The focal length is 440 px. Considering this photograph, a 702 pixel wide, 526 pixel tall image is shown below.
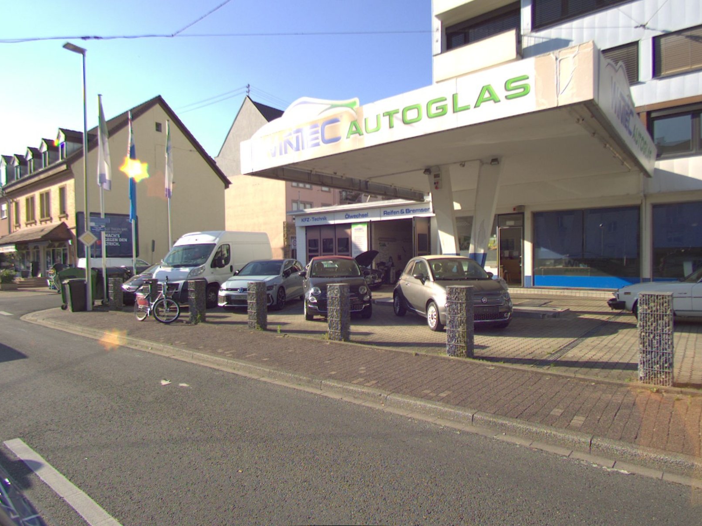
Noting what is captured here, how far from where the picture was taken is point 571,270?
632 inches

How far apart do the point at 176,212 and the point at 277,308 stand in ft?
76.8

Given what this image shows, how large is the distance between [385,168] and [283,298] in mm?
4697

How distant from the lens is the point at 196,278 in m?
13.0

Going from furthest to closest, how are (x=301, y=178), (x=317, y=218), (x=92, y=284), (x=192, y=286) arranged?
(x=317, y=218), (x=92, y=284), (x=301, y=178), (x=192, y=286)

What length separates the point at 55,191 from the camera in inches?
1147

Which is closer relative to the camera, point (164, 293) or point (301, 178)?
point (164, 293)

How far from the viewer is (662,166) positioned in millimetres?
13459

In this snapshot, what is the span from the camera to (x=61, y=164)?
26.8m

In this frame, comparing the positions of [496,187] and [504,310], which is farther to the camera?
[496,187]

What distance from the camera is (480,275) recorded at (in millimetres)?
9313

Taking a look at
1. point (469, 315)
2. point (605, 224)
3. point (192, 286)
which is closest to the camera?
point (469, 315)

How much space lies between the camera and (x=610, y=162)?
1263 cm

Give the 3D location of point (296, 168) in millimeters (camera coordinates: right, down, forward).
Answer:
(-1475, -2497, 11812)

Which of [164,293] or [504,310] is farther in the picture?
[164,293]

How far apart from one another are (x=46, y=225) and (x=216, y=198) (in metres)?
11.9

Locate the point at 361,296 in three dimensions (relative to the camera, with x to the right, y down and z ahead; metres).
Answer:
(0.24, 0.76, 10.19)

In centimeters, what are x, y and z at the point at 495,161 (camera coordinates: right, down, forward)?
(373, -255, 1136)

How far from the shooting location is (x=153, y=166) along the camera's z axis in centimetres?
3109

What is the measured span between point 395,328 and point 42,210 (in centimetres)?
3233

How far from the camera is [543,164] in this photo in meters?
12.6

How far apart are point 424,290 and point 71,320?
32.4 feet

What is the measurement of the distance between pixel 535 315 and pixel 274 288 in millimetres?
6734
